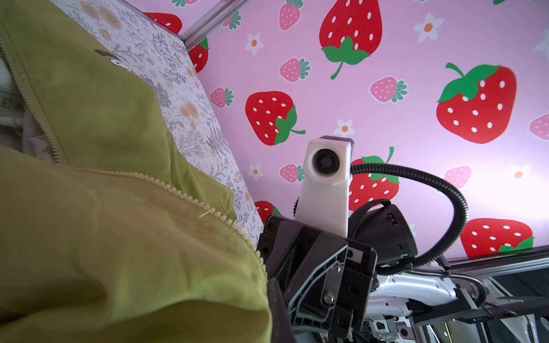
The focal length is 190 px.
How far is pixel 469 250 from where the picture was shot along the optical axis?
2.016 ft

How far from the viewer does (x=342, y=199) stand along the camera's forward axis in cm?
16.5

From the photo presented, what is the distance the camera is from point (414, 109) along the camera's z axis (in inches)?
21.79

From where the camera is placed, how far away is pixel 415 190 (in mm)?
608

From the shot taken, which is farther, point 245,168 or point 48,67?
point 245,168

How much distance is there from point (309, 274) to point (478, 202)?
756 mm

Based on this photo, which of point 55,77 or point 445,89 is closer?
point 55,77

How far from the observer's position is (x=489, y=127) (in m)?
0.518

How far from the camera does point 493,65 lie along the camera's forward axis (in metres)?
0.486

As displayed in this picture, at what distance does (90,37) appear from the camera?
0.266 meters

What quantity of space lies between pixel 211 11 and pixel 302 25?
0.293 m

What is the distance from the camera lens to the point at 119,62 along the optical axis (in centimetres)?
26.7

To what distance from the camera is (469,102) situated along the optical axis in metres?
0.516

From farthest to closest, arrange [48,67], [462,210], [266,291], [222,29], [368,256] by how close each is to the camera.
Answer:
[222,29] → [48,67] → [462,210] → [368,256] → [266,291]

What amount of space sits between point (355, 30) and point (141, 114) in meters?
0.600

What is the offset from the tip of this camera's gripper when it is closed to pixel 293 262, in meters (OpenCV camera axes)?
(0.024, 0.014, 0.068)

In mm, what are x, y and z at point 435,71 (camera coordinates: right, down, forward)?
(460, -275, 520)

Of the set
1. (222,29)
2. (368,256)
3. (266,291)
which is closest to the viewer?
(266,291)

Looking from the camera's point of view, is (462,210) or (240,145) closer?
(462,210)

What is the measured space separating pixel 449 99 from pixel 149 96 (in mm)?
722

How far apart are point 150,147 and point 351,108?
56.2cm

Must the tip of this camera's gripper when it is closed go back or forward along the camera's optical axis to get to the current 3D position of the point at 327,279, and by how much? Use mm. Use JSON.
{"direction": "forward", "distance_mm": 54}

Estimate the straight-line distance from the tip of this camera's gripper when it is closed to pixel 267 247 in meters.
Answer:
0.083

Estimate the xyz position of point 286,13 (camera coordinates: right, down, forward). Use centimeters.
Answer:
(6.2, -47.7, 58.5)

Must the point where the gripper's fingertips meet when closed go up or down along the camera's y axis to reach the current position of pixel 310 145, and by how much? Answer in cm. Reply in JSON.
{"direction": "up", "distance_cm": 7.7}

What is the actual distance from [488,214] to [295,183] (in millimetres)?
579

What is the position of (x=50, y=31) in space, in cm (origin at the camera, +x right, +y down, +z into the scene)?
(-25.0, -16.3, 22.3)
